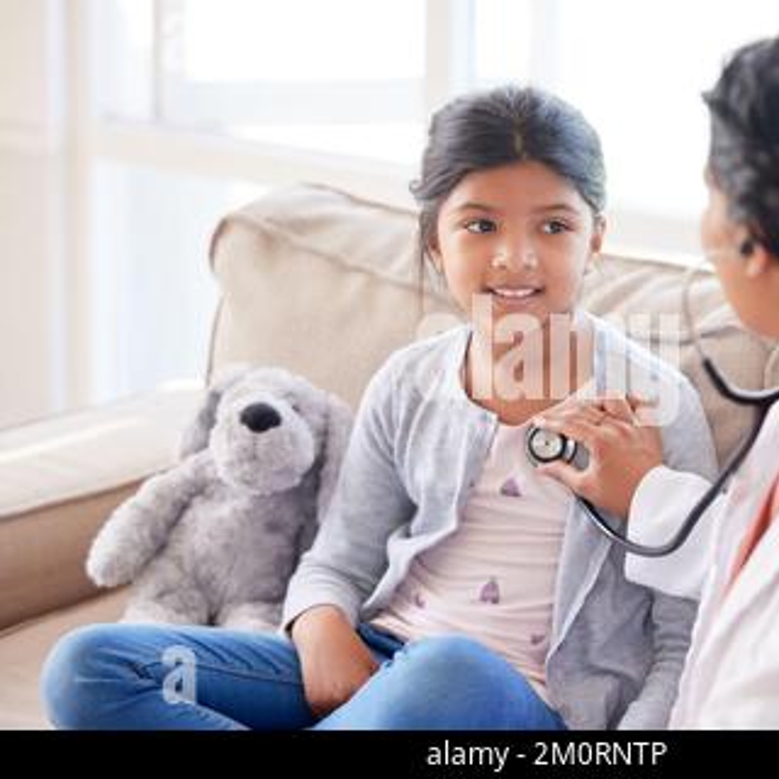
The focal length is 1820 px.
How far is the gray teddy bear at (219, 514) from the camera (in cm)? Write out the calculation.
Edge pixels: (275, 368), (167, 623)
True size ≈ 29.1 cm
Size in the image = sqrt((275 - 167)^2 + (623 - 368)^2) = 277 px
Distance = focal length * true size / size in the image = 1820 * 29.1 / 277 = 191.2 cm
